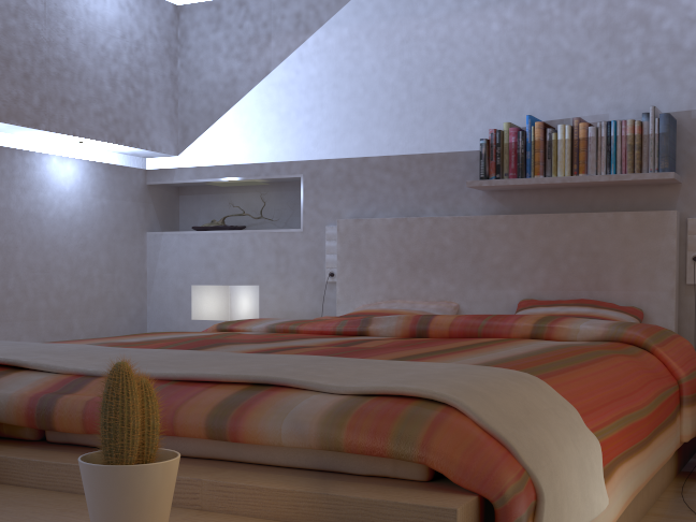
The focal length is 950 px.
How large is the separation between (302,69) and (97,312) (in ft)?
5.51

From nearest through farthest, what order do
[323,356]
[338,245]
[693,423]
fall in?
[323,356], [693,423], [338,245]

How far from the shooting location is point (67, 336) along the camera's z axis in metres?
4.91

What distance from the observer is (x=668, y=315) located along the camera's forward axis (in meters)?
4.05

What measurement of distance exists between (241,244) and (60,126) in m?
1.12

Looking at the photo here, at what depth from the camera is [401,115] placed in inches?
187

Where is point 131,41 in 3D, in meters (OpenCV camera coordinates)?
(-1.12, -1.14, 5.05)

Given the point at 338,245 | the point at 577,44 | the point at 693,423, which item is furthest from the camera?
the point at 338,245

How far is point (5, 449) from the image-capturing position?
1868 mm

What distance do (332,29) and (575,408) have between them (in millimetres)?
3387

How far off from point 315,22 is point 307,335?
2.08 metres

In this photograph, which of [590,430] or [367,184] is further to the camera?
[367,184]

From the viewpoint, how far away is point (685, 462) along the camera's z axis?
350cm

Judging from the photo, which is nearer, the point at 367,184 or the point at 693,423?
the point at 693,423

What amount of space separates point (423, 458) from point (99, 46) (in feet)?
12.7

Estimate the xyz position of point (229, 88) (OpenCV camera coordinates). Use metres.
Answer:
(-0.64, -0.93, 5.23)

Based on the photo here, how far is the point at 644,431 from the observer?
236 centimetres

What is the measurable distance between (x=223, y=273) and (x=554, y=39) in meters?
2.12

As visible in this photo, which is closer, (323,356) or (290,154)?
(323,356)

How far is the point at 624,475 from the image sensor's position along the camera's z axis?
217 centimetres

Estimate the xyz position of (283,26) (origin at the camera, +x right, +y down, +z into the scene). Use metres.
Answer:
(-0.34, -1.23, 5.08)

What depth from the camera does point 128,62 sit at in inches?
198

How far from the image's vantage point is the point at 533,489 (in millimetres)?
1528
